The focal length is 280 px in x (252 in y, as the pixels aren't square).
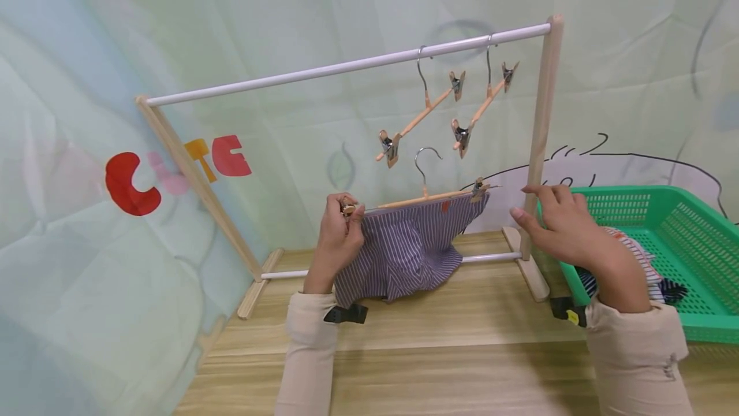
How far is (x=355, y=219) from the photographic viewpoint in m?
0.408

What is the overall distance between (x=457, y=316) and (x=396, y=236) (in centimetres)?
20.2

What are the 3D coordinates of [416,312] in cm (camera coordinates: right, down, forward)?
(6.7, 21.6, 52.7)

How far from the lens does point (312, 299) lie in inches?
14.43

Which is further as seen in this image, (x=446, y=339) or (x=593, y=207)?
(x=593, y=207)

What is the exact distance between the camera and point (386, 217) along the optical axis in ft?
1.486

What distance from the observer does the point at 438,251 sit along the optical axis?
57.5cm

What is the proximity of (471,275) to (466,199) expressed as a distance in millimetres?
198

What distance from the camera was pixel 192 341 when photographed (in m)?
0.475

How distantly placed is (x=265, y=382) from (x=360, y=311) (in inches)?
8.30

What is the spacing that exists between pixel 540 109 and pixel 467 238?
1.167ft

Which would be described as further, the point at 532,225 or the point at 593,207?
the point at 593,207

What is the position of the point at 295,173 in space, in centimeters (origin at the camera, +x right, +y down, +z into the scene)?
(-18.7, -8.4, 61.6)

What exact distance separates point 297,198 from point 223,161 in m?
0.175

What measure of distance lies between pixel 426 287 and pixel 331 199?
26.9 cm

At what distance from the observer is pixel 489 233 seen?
2.234 feet

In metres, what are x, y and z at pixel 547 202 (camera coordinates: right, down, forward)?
(0.215, -0.009, 0.366)

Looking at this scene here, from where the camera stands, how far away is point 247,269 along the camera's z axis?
631 mm

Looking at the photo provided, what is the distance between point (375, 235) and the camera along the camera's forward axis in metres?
0.460

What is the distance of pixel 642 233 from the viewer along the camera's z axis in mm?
595

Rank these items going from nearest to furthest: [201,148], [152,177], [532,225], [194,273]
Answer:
[532,225], [152,177], [194,273], [201,148]

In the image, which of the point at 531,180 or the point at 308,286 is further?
the point at 531,180

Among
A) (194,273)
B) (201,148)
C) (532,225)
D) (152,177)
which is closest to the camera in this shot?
(532,225)
